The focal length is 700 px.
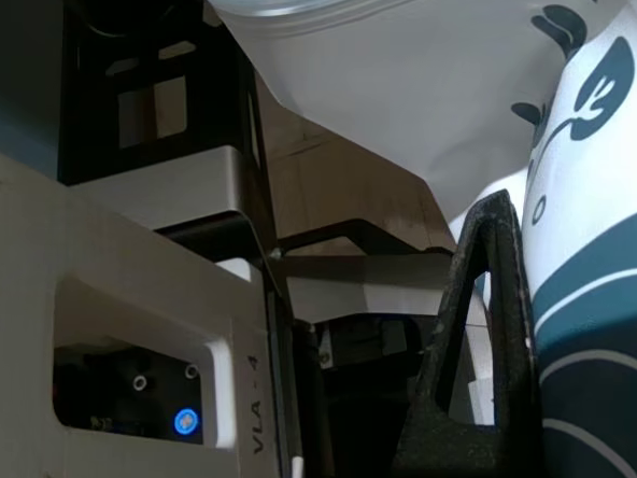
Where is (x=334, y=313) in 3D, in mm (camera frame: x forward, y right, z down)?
(868, 23, 91)

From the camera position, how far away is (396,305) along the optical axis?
831mm

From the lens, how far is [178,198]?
512 millimetres

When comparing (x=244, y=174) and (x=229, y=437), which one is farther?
(x=244, y=174)

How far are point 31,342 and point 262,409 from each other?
0.629 feet

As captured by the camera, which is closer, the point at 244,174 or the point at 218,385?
the point at 218,385

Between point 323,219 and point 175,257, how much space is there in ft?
2.780

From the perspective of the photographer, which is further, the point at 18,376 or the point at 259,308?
the point at 259,308

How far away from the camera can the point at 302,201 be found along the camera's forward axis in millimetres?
1271

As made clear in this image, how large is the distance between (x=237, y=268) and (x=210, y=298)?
0.062 metres

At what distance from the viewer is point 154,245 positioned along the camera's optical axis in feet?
1.238

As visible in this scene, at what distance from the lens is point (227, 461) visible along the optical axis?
1.289 feet

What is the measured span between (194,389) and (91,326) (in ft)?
0.494

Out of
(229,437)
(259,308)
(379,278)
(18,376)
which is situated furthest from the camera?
(379,278)

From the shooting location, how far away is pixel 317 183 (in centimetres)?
126.7

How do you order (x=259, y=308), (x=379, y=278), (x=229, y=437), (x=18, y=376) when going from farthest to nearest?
(x=379, y=278), (x=259, y=308), (x=229, y=437), (x=18, y=376)

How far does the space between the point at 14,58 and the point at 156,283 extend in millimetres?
863

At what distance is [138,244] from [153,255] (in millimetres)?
13

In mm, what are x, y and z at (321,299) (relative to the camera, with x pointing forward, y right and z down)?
(882, 8, 75)

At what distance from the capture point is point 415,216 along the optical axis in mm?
1145

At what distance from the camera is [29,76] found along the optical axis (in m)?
1.128

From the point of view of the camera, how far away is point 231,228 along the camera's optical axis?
49.7 centimetres

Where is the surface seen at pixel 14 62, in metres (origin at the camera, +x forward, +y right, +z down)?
(1.108, -0.428, -0.255)
